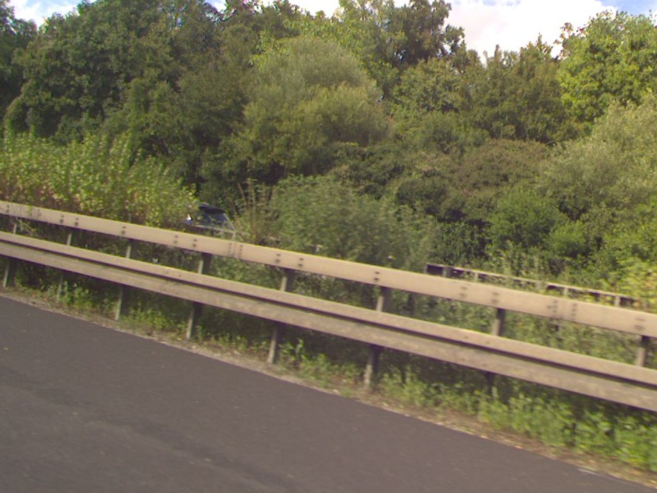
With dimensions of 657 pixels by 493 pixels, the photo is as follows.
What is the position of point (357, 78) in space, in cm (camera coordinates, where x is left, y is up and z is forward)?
(-153, 805, 3643)

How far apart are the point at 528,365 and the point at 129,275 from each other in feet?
17.5

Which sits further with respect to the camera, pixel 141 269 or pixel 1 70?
pixel 1 70

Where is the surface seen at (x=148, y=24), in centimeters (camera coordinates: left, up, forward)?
(1027, 1251, 4466)

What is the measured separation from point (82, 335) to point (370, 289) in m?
3.21

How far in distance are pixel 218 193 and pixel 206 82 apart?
16.5 ft

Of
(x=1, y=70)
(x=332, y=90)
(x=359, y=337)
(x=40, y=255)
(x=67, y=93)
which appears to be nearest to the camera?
(x=359, y=337)

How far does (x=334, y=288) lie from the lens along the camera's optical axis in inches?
347

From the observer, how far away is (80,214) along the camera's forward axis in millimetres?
11174

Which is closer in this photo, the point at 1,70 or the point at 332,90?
the point at 332,90

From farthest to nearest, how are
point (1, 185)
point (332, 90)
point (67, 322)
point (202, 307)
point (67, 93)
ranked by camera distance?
point (67, 93) → point (332, 90) → point (1, 185) → point (202, 307) → point (67, 322)

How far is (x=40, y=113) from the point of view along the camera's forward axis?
4626cm

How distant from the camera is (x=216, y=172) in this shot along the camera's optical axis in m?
36.0

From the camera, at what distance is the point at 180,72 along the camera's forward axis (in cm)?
4522

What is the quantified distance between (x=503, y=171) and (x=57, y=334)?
23269 millimetres

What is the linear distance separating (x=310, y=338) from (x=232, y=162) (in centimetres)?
2718

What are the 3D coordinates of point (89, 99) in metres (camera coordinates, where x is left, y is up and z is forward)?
(13.49, 8.15, 44.66)

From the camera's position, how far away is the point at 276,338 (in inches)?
328

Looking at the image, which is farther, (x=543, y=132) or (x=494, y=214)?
(x=543, y=132)

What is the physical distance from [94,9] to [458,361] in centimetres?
4299

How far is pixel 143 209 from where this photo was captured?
11206 mm

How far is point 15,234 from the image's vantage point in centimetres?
1163

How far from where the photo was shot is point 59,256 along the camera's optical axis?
1047cm
